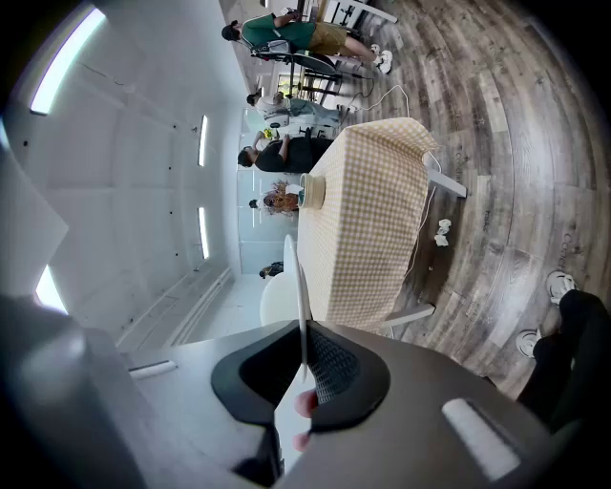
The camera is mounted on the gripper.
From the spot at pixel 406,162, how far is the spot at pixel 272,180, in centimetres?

Around 402.2 centimetres

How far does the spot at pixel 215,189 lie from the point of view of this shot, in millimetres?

Around 3664 millimetres

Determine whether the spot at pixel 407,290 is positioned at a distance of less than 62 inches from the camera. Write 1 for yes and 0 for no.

1

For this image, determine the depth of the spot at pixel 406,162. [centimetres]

Around 38.4 centimetres

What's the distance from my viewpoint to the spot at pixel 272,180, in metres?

Around 3.812 metres

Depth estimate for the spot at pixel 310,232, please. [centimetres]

Around 83.6 centimetres

